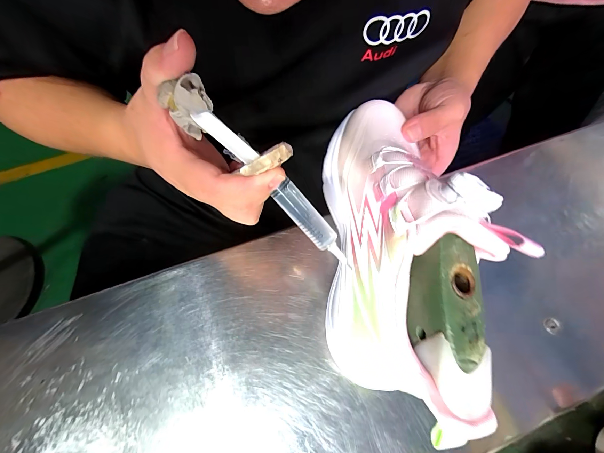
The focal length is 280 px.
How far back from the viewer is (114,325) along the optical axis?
24.0 cm

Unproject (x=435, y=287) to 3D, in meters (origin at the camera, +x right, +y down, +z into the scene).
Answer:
(0.072, 0.033, 0.150)

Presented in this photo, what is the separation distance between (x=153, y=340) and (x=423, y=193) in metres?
0.244

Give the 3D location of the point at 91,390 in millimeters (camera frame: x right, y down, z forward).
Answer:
(-168, 131, 220)

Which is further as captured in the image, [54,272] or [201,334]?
[54,272]

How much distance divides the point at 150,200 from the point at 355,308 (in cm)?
39.8

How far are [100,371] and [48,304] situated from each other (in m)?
0.924

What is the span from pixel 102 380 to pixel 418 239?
263 mm

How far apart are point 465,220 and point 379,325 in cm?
7.8

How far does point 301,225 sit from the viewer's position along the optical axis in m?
0.189

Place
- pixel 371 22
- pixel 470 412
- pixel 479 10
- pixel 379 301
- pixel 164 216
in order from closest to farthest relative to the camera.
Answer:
pixel 470 412
pixel 379 301
pixel 371 22
pixel 479 10
pixel 164 216

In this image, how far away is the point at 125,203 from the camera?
0.458 metres

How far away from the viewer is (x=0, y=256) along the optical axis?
0.933 metres

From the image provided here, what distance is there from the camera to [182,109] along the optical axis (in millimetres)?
159

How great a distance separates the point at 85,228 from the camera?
105.4 centimetres

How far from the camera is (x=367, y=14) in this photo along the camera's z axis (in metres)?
0.203

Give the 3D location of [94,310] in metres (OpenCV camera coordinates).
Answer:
(-0.183, 0.074, 0.243)

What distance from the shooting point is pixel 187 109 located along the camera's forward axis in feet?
0.519

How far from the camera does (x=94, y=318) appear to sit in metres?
0.241

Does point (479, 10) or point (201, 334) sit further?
point (479, 10)

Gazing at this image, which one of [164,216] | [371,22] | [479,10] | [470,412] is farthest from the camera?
[164,216]

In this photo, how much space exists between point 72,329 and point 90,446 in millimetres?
91

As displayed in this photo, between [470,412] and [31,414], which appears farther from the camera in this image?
[31,414]
